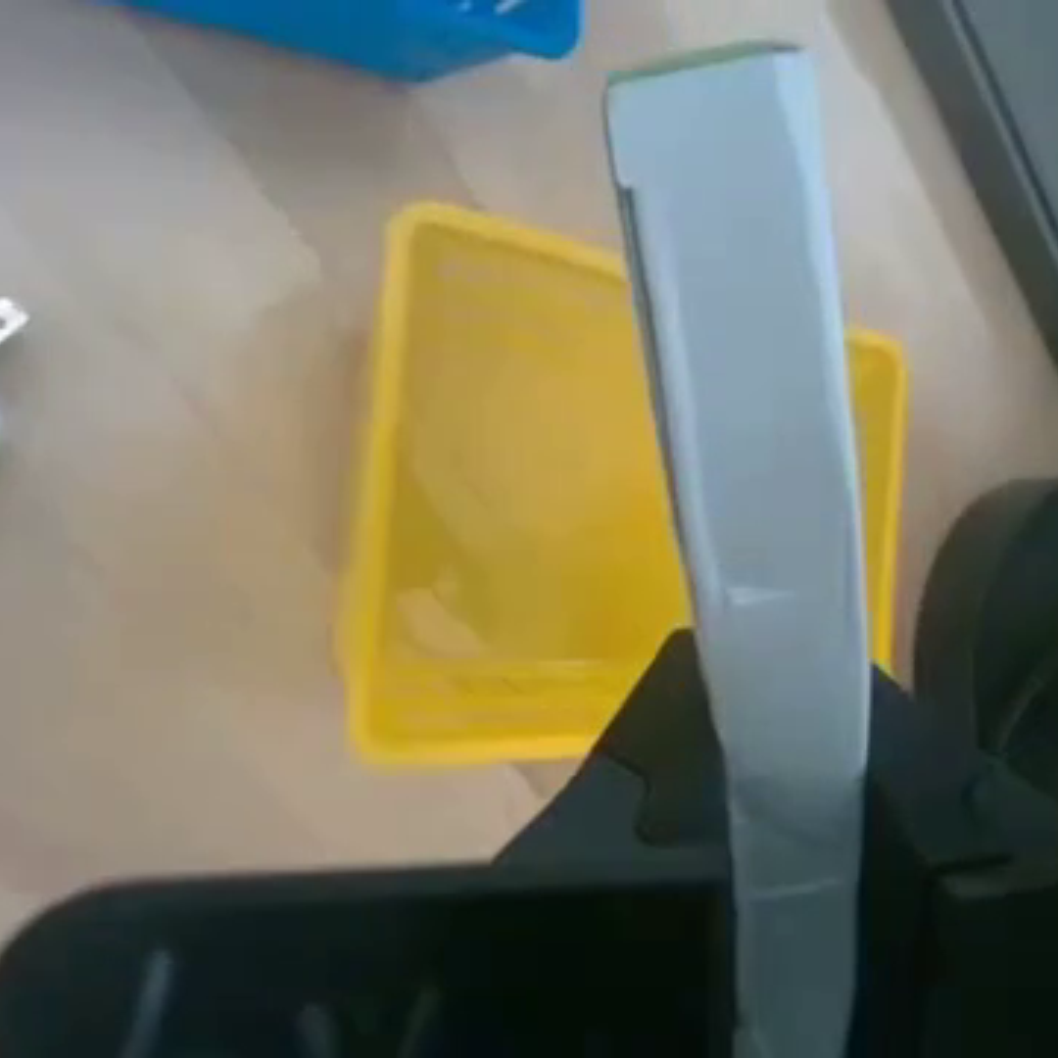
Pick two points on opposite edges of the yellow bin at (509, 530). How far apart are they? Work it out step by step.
Actual size ≈ 11.5 cm
Opposite edges: (498, 759), (557, 239)
Size in pixels = √((557 - 498)² + (759 - 239)²) = 523 px
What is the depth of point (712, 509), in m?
0.071
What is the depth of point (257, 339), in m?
0.228
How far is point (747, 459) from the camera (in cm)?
7.0
